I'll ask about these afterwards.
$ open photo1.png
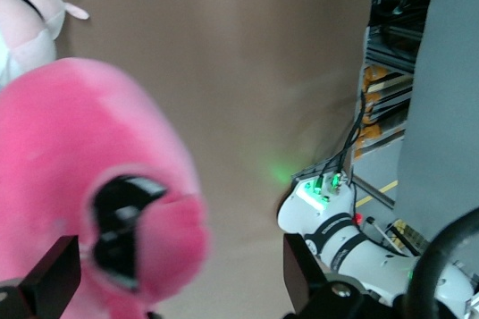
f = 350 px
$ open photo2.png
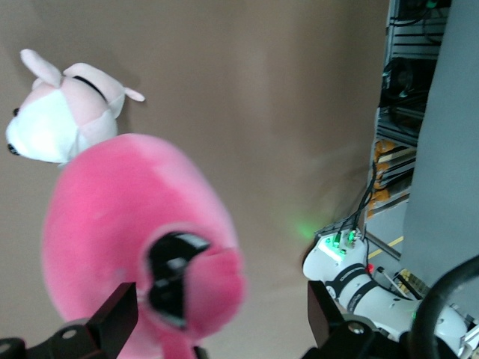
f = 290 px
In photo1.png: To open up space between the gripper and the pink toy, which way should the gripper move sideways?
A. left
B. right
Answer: B
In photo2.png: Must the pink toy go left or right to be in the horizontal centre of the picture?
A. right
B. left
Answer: A
